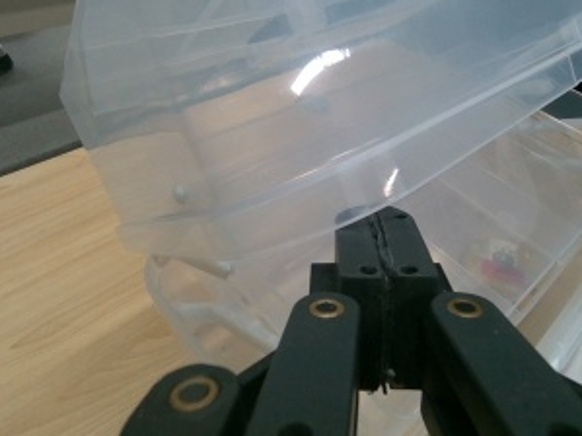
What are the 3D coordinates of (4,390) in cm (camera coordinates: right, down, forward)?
(-18.1, 11.0, 28.4)

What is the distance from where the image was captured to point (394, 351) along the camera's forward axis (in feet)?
0.264

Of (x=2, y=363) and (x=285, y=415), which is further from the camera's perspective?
(x=2, y=363)

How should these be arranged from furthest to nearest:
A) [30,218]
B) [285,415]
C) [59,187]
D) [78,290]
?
[59,187]
[30,218]
[78,290]
[285,415]

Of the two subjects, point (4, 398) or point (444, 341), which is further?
point (4, 398)

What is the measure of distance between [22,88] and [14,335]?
157.5 centimetres

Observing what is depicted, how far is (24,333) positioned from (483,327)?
33.3 centimetres

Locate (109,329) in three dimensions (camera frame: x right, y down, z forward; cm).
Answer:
(-12.9, 8.1, 31.6)

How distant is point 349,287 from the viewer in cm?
8.1

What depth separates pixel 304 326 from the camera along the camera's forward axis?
69 mm

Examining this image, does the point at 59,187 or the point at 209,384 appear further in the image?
the point at 59,187

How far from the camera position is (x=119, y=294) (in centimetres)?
33.6

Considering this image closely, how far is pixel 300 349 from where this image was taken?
2.49 inches

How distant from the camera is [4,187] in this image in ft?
1.343

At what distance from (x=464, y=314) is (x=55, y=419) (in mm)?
289

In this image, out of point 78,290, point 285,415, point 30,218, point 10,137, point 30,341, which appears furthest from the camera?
point 10,137

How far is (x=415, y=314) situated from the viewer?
7.9 cm

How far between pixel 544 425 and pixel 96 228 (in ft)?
1.275

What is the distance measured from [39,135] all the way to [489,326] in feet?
5.260

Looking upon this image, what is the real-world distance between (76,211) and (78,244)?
41 mm

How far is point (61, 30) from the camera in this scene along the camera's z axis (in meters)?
1.904

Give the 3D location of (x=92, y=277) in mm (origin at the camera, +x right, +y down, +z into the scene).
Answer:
(-155, 47, 346)

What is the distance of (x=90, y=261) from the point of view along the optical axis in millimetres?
356
